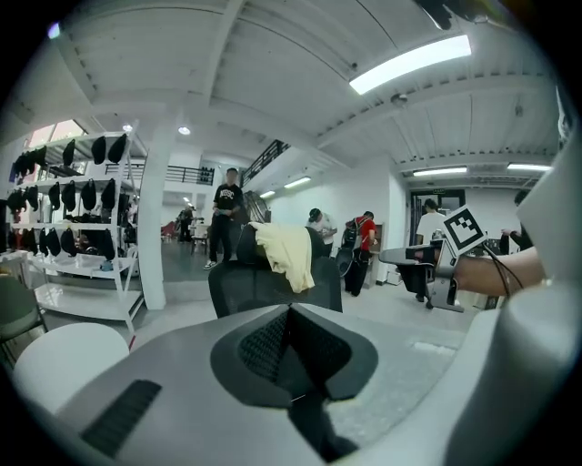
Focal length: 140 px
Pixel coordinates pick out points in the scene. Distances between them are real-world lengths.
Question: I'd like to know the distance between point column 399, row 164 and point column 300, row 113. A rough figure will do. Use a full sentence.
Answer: The distance separating point column 399, row 164 and point column 300, row 113 is roughly 276 cm.

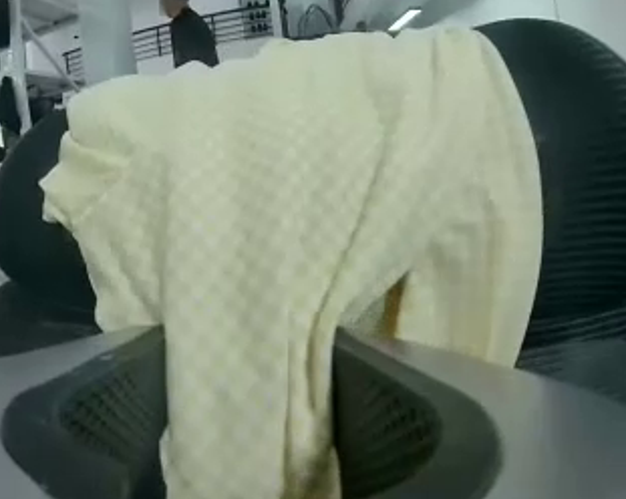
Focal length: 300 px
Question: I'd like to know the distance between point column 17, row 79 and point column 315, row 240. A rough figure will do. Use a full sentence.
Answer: The distance separating point column 17, row 79 and point column 315, row 240 is roughly 155 cm.

